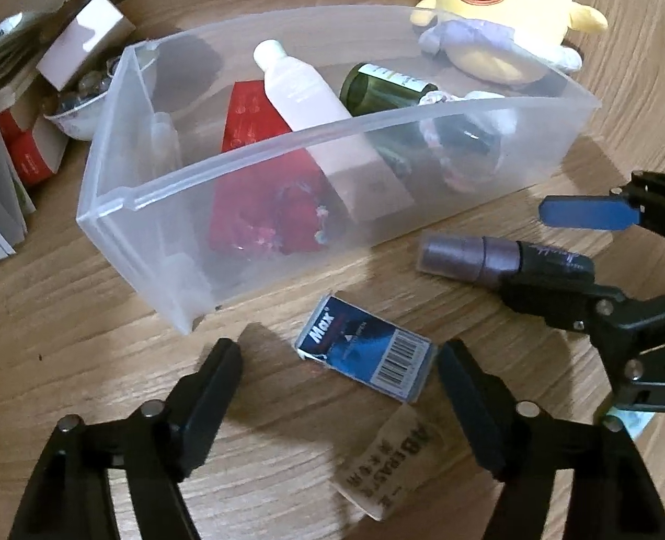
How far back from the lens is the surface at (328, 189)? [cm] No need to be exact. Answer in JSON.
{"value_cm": 10}
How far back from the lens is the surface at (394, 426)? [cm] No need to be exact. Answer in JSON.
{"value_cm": 10}
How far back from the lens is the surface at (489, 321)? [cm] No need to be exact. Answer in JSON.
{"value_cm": 13}
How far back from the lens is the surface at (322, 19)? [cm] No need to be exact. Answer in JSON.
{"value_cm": 17}
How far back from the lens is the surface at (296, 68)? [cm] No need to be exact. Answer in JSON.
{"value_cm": 16}
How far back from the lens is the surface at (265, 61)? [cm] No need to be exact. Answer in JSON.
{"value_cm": 17}
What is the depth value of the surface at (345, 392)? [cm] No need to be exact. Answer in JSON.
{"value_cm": 12}
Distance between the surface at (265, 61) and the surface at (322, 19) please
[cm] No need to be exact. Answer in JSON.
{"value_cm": 6}
